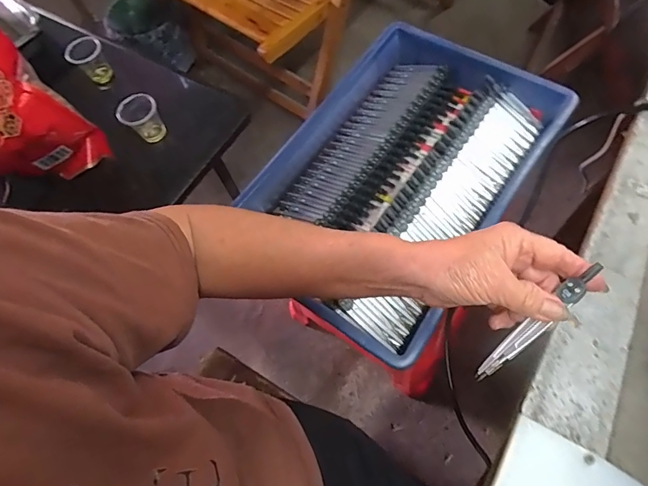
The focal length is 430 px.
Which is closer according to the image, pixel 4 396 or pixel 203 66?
pixel 4 396

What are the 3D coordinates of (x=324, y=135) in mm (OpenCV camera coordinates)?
(1, -151, 606)

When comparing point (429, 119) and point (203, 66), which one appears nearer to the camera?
point (429, 119)

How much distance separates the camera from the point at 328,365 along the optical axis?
962 mm

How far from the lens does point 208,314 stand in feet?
3.273

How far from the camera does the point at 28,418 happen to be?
0.174 metres

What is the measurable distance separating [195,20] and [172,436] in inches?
48.60

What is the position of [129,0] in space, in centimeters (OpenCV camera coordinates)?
(-54.8, -68.4, 124.2)

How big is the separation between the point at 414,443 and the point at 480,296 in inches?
28.18

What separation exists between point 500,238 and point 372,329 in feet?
0.783

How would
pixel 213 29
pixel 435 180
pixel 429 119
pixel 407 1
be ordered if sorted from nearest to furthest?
pixel 435 180 < pixel 429 119 < pixel 213 29 < pixel 407 1

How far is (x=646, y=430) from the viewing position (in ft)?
0.995

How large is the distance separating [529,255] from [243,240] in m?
0.207

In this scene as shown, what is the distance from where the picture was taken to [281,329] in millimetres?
1002

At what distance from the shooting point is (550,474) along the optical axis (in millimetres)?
291

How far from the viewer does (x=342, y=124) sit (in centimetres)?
63.4

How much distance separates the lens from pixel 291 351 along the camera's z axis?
98.6 cm

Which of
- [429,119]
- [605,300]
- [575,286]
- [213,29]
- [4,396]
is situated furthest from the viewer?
[213,29]

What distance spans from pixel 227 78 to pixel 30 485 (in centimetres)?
133.6

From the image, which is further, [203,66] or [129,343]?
[203,66]

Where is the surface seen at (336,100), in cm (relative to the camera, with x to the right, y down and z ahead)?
(1.8, -19.9, 60.2)

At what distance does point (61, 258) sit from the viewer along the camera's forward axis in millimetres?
221

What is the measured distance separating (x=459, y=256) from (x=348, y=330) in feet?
0.648
